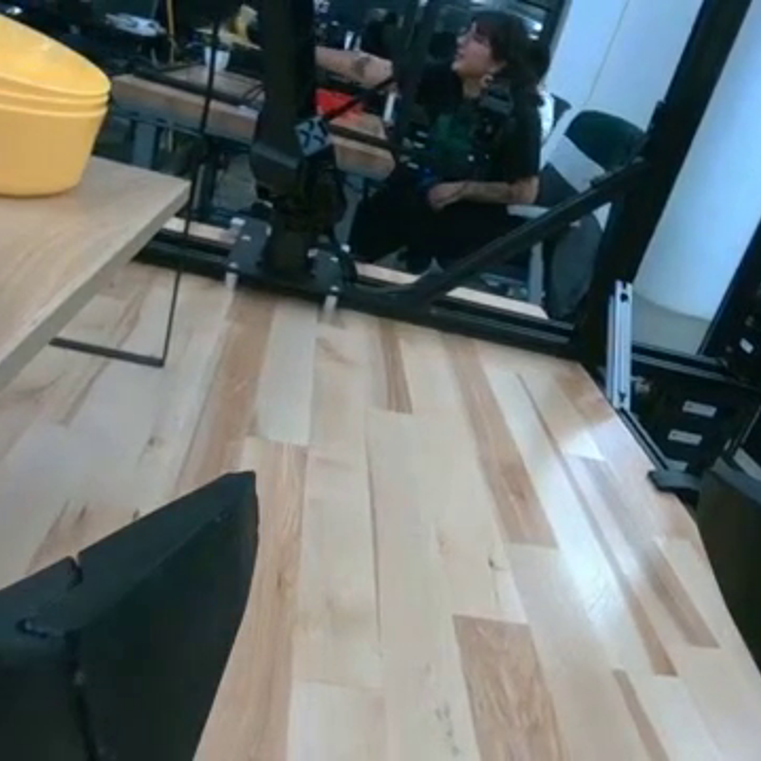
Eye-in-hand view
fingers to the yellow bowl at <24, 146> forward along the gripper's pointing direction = 26 cm
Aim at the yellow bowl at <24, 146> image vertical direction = Up
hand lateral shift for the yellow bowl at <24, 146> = 21 cm left
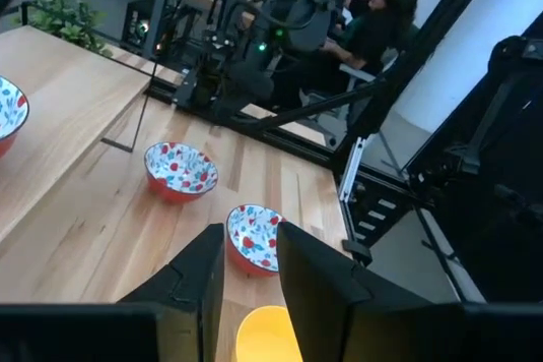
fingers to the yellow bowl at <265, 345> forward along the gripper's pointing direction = 21 cm
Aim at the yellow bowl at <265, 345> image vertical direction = Down
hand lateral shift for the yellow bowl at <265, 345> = 4 cm right
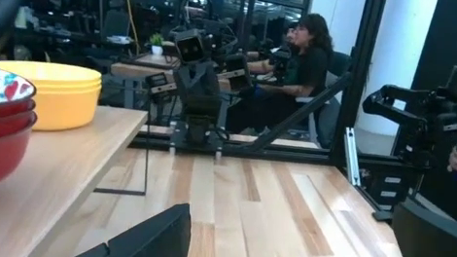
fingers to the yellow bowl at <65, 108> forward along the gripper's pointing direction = 25 cm
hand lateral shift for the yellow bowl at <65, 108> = 23 cm left
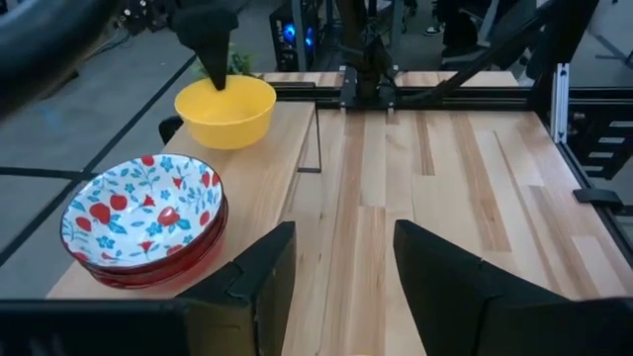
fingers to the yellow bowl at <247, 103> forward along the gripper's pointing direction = 35 cm
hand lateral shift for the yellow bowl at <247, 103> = 11 cm left
